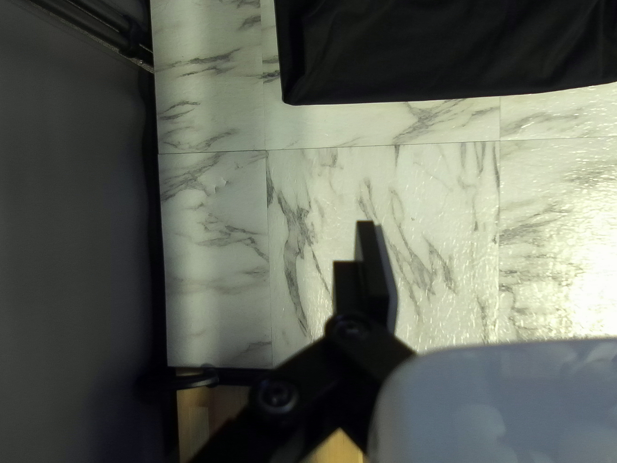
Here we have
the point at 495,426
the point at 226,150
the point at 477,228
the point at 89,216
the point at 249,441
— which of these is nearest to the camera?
the point at 495,426

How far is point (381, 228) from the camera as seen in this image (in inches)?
24.47

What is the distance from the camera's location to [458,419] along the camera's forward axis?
0.065 metres

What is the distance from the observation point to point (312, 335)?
0.646 m

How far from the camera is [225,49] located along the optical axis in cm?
64.0

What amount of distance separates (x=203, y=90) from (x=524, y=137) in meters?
0.430

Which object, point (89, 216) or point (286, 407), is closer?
point (286, 407)

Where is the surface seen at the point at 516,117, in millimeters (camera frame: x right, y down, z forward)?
(264, -145, 586)

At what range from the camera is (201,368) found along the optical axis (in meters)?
0.675

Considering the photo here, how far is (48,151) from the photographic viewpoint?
49.3 centimetres

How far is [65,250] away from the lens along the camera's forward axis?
1.695 ft

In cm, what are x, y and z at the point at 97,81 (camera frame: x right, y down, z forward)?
(-25.7, -18.3, 57.3)

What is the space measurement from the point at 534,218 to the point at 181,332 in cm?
51.0

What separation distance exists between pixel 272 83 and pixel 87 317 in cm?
38.0

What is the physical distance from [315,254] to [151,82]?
1.099ft

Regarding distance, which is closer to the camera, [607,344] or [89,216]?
[607,344]

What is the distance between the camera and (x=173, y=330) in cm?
67.8

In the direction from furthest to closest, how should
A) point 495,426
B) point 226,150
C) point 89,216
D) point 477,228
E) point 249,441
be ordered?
point 226,150, point 477,228, point 89,216, point 249,441, point 495,426

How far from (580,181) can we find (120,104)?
600 mm

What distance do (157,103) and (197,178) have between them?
4.66 inches

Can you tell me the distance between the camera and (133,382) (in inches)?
25.46

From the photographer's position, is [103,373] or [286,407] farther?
[103,373]

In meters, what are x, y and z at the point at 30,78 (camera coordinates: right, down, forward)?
(-0.278, -0.152, 0.471)
